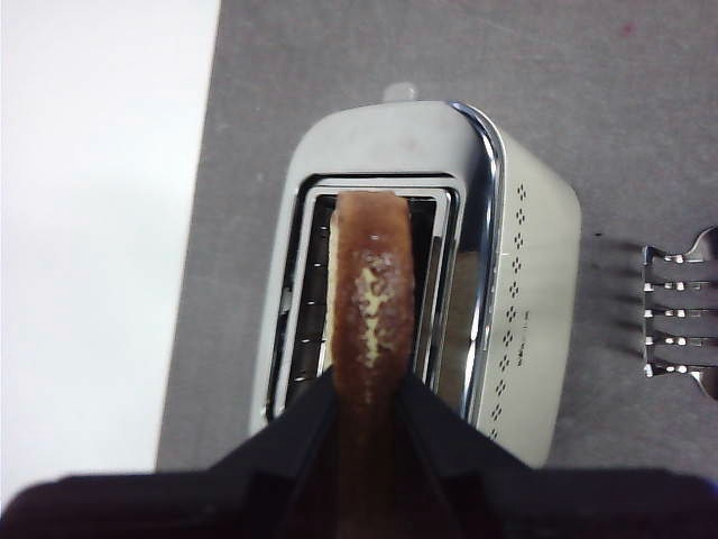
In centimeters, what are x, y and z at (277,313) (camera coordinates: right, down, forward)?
(-5.9, 2.9, 33.6)

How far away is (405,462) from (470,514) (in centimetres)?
3.8

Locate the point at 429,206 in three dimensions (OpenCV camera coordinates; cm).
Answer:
(3.4, -3.5, 27.9)

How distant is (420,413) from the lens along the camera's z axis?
0.098 metres

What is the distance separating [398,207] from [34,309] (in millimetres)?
593

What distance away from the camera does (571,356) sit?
1.302 feet

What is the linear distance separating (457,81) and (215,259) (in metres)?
0.372

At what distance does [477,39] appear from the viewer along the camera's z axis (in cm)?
46.9

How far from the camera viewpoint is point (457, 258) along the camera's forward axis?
260 millimetres

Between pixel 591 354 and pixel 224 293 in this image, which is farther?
pixel 224 293

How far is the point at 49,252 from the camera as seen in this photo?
1.891ft

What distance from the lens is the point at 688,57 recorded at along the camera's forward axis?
365 mm

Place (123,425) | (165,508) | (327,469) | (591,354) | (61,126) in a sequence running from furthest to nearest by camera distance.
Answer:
1. (123,425)
2. (61,126)
3. (591,354)
4. (327,469)
5. (165,508)

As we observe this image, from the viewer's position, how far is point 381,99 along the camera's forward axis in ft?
1.723

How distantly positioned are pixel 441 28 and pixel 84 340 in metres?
0.534

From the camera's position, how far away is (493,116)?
45.3 centimetres

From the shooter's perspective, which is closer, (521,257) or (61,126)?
(521,257)

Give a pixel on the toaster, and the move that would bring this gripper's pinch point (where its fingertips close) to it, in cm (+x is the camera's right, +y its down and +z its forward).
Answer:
(528, 270), offset (9.3, -2.7, 16.1)
